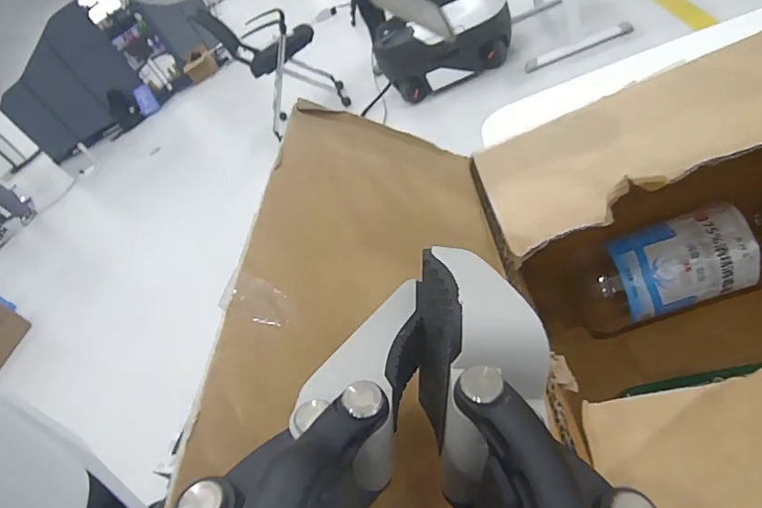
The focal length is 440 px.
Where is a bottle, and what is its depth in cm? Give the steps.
Location: (685, 261)
Opposite edges: (690, 214), (718, 296)
Size in pixels = sqrt((718 - 690)^2 + (296 - 214)^2) = 87 px
Physical size ≈ 6.1 cm
Depth = focal length * physical size / size in pixels = 440 * 6.1 / 87 = 30.9 cm
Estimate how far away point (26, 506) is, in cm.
31.1
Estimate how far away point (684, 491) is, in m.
0.149
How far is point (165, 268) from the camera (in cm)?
215.0
